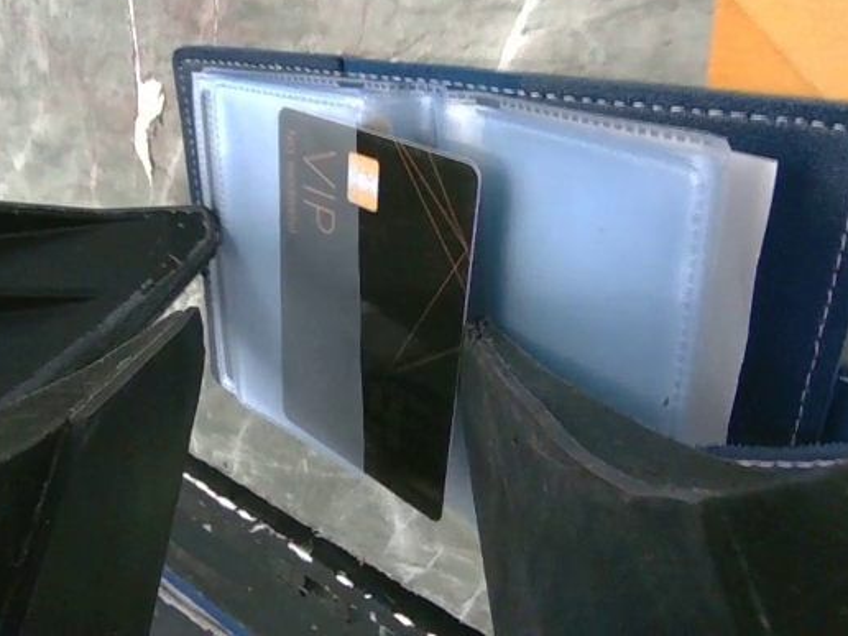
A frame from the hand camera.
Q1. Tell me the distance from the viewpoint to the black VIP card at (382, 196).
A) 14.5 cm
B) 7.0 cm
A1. A

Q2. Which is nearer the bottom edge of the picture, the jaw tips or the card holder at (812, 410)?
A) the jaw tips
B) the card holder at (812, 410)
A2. B

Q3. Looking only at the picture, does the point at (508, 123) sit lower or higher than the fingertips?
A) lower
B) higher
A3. B

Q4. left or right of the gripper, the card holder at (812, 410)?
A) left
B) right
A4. B

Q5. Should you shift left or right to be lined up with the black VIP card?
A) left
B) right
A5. B

